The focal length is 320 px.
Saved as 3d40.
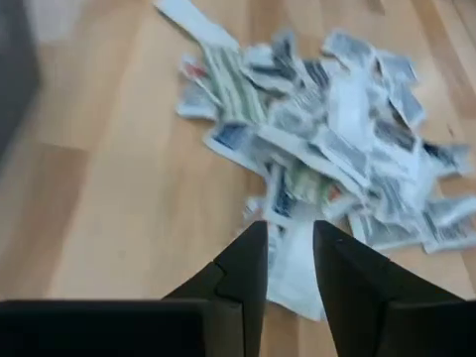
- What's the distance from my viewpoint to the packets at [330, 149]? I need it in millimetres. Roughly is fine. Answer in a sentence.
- I'd say 221 mm.
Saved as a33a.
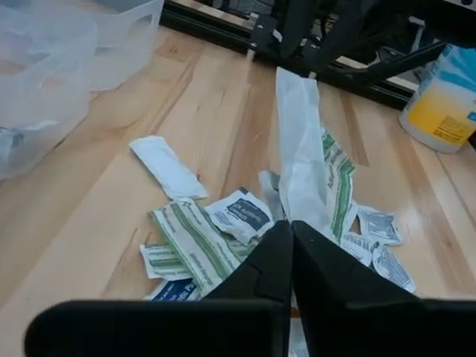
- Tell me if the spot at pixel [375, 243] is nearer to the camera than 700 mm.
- Yes
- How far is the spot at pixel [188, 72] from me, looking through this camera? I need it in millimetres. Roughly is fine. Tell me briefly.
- Maybe 438 mm.
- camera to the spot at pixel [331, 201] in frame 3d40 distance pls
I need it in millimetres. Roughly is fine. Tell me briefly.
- Approximately 210 mm.
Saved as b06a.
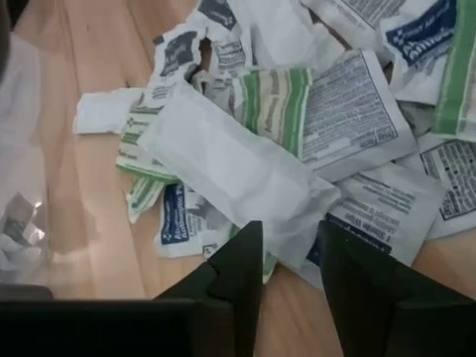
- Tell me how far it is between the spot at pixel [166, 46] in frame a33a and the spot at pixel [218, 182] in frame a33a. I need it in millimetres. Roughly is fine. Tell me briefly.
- Best guess: 282 mm.
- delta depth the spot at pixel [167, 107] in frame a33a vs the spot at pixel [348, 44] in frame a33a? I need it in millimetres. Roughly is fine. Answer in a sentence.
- My estimate is 164 mm.
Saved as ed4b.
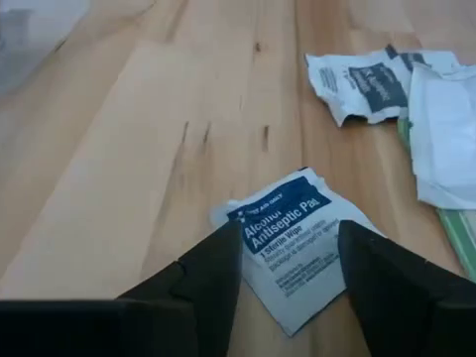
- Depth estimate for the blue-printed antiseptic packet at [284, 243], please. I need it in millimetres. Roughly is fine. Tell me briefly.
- Close to 112 mm.
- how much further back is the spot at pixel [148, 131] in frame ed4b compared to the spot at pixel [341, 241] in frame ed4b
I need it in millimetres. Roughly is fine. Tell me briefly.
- by 49 mm
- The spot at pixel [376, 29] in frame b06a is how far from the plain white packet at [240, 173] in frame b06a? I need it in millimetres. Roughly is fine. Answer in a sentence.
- The distance is about 72 mm.
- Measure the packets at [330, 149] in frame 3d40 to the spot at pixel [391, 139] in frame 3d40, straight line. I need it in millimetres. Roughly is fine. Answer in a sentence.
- My estimate is 74 mm.
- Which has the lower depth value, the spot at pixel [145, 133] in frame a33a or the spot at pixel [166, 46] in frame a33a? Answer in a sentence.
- It looks like the spot at pixel [145, 133] in frame a33a is nearer.
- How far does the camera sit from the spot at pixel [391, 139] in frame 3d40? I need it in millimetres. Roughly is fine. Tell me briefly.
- Approximately 258 mm.
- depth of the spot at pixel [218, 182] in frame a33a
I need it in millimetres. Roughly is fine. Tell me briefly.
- Around 297 mm.
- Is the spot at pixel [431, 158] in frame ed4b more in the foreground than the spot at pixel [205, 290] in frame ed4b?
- No
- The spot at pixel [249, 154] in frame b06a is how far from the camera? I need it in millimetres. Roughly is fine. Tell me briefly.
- 122 mm.
